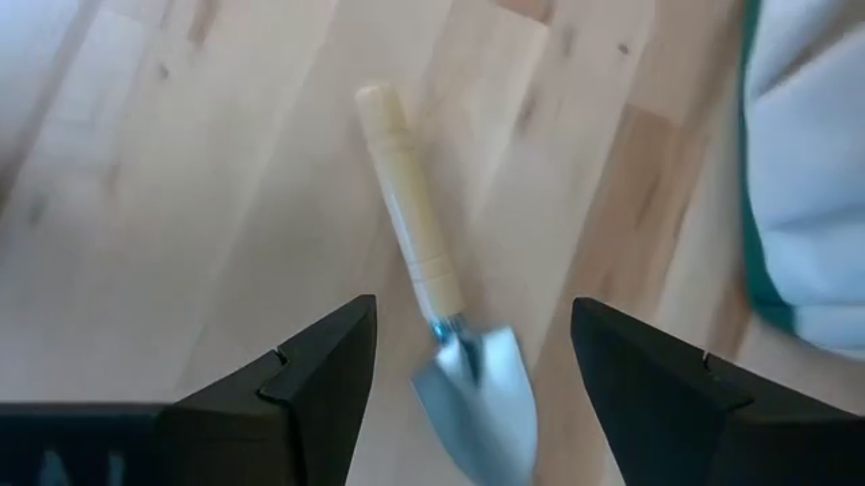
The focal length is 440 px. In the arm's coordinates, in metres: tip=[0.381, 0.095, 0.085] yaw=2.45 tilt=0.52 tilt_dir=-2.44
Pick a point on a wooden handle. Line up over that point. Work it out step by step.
Wooden handle: at (388, 141)
Going straight down, the gripper lands at: (446, 322)
Error right in the picture ≈ -0.024 m
Error up in the picture ≈ 0.066 m
Picture right, in the arm's axes = (cos(yaw), sin(yaw)) = (cos(2.45), sin(2.45)) = (-0.770, 0.638)
Picture up, in the arm's axes = (-sin(yaw), cos(yaw)) = (-0.638, -0.770)
Move = error right × picture right + error up × picture up = -0.024 × (-0.770, 0.638) + 0.066 × (-0.638, -0.770) = (-0.024, -0.066) m
Goal = tip + move = (0.381, 0.095) + (-0.024, -0.066) = (0.357, 0.029) m
Distance to move = √((-0.024)² + (-0.066)²) = 0.070 m
Lined up before the move (within 0.02 m)? 0.070 ≥ 0.02, so no
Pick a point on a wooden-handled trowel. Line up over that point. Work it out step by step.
Wooden-handled trowel: at (473, 386)
Going straight down, the gripper lands at: (446, 322)
Error right in the picture ≈ 0.012 m
Error up in the picture ≈ -0.026 m
Picture right, in the arm's axes = (cos(yaw), sin(yaw)) = (cos(2.45), sin(2.45)) = (-0.770, 0.638)
Picture up, in the arm's axes = (-sin(yaw), cos(yaw)) = (-0.638, -0.770)
Move = error right × picture right + error up × picture up = 0.012 × (-0.770, 0.638) + (-0.026) × (-0.638, -0.770) = (0.007, 0.028) m
Goal = tip + move = (0.381, 0.095) + (0.007, 0.028) = (0.388, 0.123) m
Distance to move = √(0.007² + 0.028²) = 0.029 m
Lined up before the move (within 0.02 m)? 0.029 ≥ 0.02, so no
